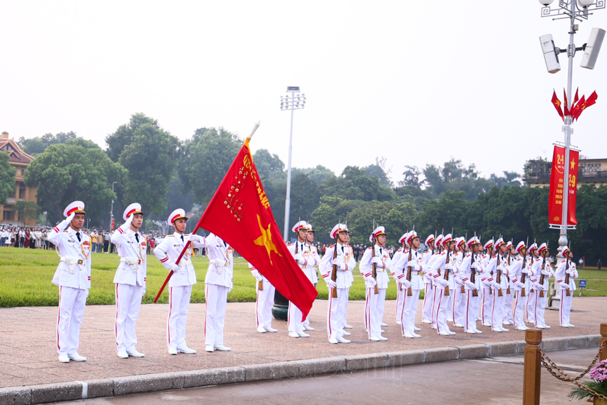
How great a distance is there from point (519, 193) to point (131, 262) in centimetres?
4883

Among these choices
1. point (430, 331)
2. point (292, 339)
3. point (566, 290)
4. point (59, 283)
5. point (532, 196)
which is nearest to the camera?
point (59, 283)

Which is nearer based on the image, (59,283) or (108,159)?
(59,283)

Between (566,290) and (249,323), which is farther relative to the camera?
(566,290)

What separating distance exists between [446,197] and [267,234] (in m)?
51.9

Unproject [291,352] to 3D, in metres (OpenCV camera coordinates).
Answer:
(-0.19, 2.25, 9.51)

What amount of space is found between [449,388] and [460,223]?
5017cm

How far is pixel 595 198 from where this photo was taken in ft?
159

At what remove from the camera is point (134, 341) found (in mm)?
8391

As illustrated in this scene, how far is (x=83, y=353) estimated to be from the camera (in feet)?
27.4

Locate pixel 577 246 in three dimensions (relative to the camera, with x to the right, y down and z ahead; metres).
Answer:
(21.39, 3.43, 49.34)

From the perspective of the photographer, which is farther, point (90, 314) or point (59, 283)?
point (90, 314)

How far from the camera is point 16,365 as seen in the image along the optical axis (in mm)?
7242

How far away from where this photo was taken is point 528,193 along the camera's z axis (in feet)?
170

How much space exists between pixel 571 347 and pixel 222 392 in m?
8.93

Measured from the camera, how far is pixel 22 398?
6109 mm

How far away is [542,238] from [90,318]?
4381 centimetres

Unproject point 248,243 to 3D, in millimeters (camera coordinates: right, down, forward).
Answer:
(-746, 550, 8523)

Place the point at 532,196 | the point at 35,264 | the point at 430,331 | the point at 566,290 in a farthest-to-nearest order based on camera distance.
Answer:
the point at 532,196 > the point at 35,264 > the point at 566,290 > the point at 430,331

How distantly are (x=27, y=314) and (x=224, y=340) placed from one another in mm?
4224

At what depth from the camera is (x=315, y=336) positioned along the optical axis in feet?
38.1

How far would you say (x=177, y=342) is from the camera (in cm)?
884

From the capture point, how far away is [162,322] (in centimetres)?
1215
